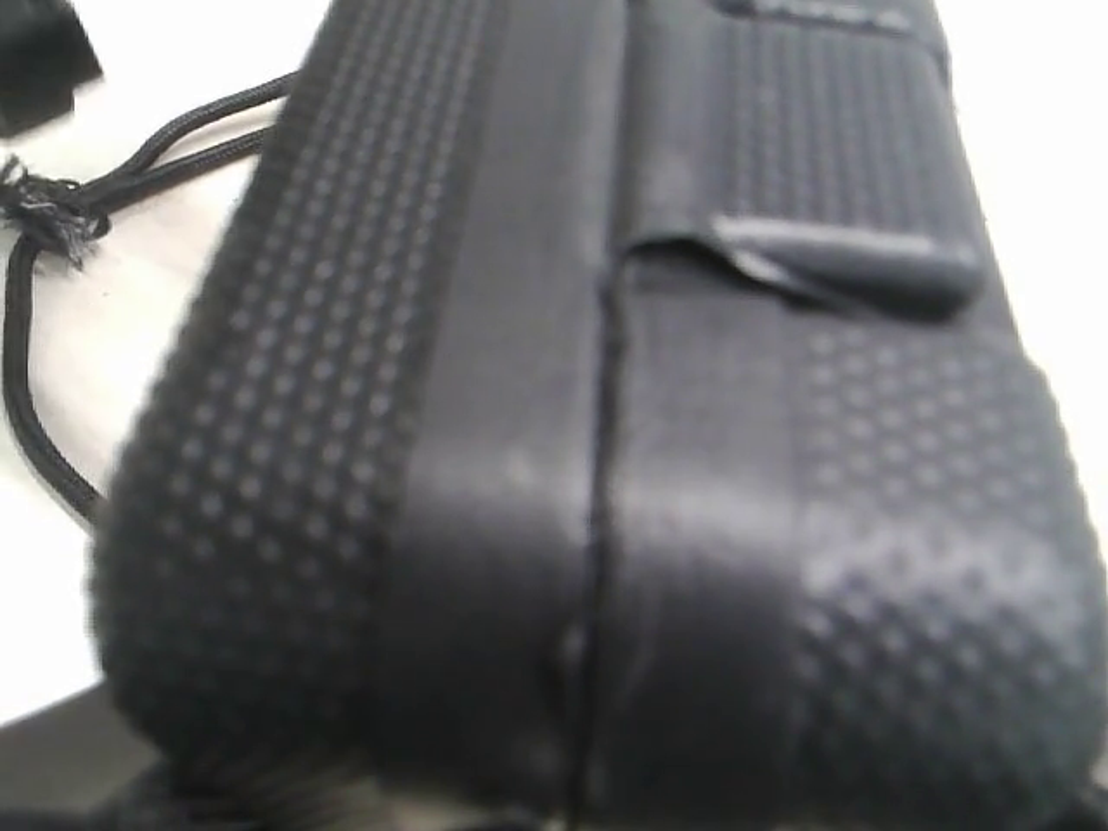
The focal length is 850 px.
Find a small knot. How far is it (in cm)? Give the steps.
Location: (44, 208)
Edge pixels: (30, 237), (67, 180)
Size in pixels = √((67 - 30)² + (237 - 180)²) = 68 px
True size ≈ 2.2 cm
Distance from the camera = focal length × true size / size in pixels = 850 × 2.2 / 68 = 27.5 cm
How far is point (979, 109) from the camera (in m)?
0.519
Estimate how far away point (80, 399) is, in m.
0.240
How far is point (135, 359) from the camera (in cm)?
25.0
